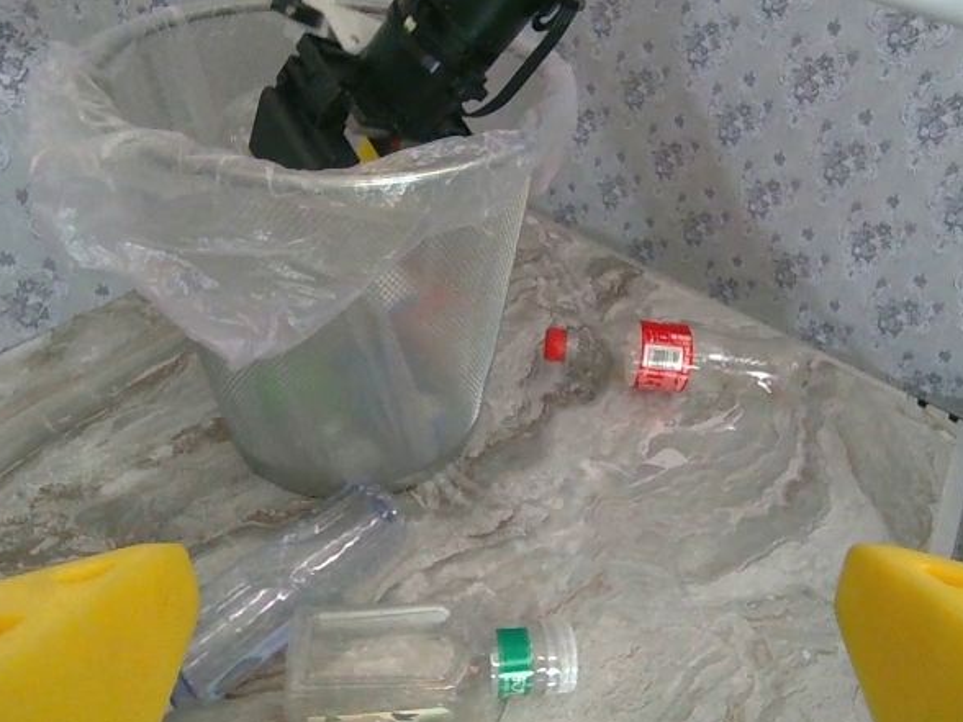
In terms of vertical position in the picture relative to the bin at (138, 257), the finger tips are further down.
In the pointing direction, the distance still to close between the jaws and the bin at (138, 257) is 21.0 cm.
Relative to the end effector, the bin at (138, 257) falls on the left.
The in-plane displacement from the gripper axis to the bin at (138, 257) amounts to 17.3 cm to the left and 2.1 cm down.
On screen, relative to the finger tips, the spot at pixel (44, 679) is lower.
